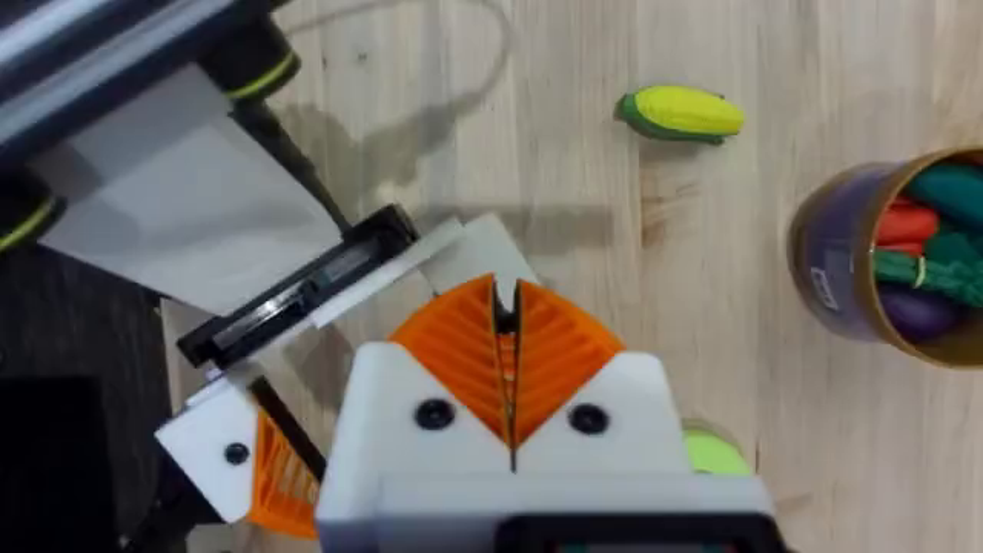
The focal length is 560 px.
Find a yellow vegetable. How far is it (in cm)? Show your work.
Location: (681, 112)
Opposite edges: (616, 107), (743, 119)
Apparent size = √((743 − 616)² + (119 − 107)²) = 128 px
Real size ≈ 9.0 cm
Depth = focal length × real size / apparent size = 560 × 9.0 / 128 = 39.4 cm
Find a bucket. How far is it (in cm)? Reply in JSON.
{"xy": [831, 269], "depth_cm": 37.7}
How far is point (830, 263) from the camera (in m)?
0.378
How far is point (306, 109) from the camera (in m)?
0.404
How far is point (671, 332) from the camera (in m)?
0.438
